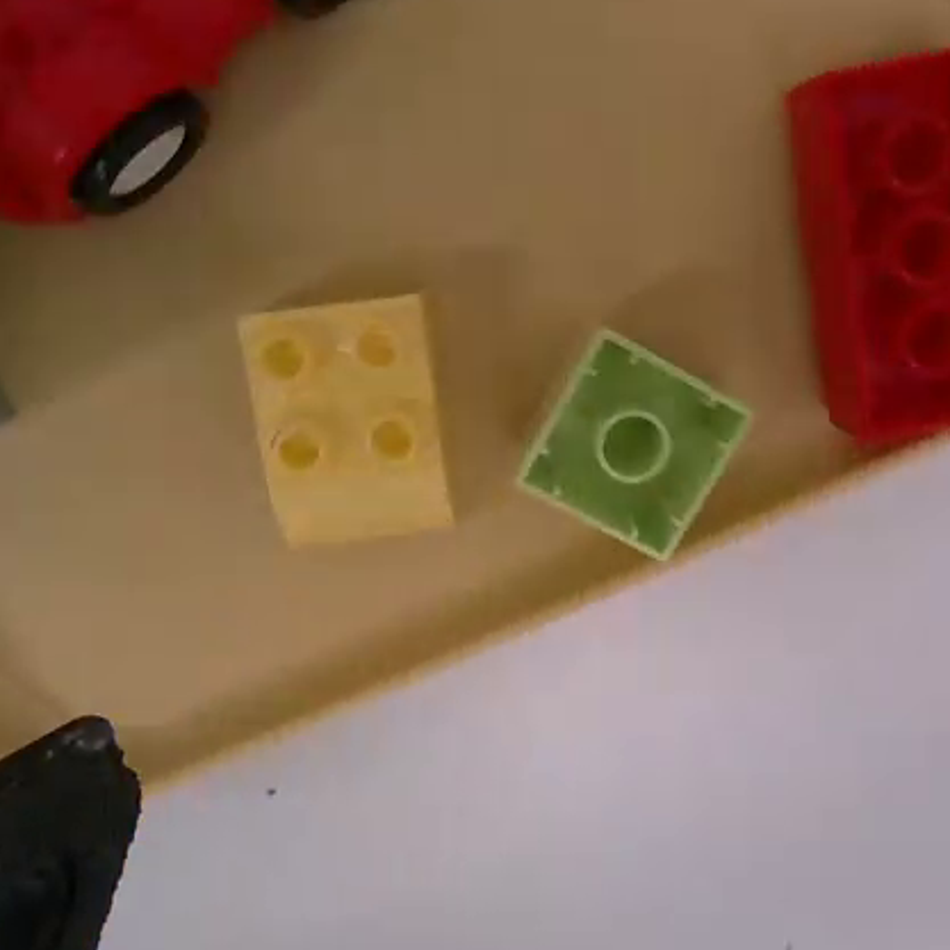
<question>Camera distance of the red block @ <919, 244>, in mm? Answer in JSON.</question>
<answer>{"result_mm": 159}</answer>
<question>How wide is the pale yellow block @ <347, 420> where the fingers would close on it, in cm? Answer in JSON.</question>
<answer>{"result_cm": 3.3}</answer>
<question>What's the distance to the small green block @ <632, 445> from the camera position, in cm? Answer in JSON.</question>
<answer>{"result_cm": 16.6}</answer>
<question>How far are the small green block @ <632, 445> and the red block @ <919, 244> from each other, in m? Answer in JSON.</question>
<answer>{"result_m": 0.063}</answer>
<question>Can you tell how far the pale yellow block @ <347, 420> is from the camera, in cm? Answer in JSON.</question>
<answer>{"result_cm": 16.2}</answer>
